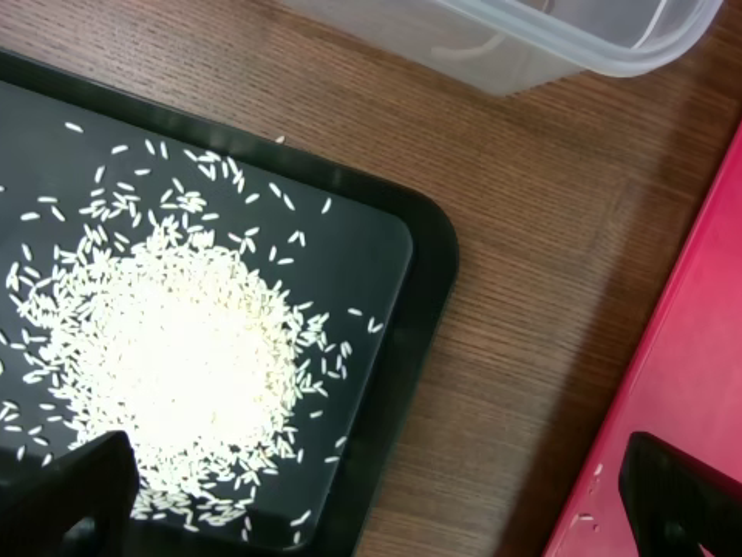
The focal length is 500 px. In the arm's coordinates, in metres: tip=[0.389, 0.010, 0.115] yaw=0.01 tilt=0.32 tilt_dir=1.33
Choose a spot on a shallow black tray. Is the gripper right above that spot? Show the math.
Shallow black tray: pixel (424, 293)
Spot straight below the gripper: (356, 316)
Gap right in the picture ≈ 0.029 m
Gap up in the picture ≈ 0.011 m
Picture right, in the arm's axes = (cos(yaw), sin(yaw)) = (cos(0.01), sin(0.01)) = (1.000, 0.010)
Picture up, in the arm's axes = (-sin(yaw), cos(yaw)) = (-0.010, 1.000)
Move = gap right × picture right + gap up × picture up = 0.029 × (1.000, 0.010) + 0.011 × (-0.010, 1.000) = (0.029, 0.011) m
Goal = tip + move = (0.389, 0.010) + (0.029, 0.011) = (0.418, 0.021) m
Distance to move = √(0.029² + 0.011²) = 0.031 m
Lined up (within 0.02 m)? 0.031 ≥ 0.02, so no
